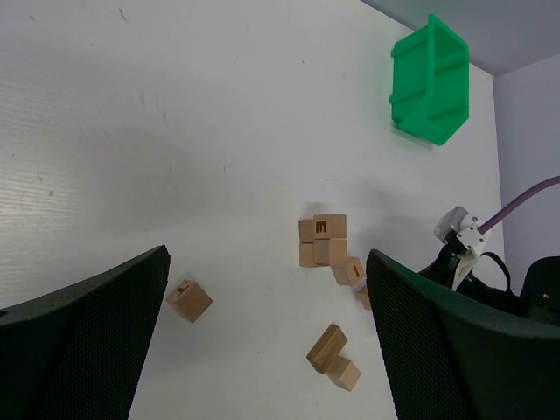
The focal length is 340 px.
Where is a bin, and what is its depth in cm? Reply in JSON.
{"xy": [430, 80], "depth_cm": 53.4}
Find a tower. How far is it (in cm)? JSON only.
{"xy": [323, 240], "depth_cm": 41.7}
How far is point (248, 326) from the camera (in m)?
0.406
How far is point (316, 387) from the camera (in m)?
0.458
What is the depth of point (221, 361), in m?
0.384
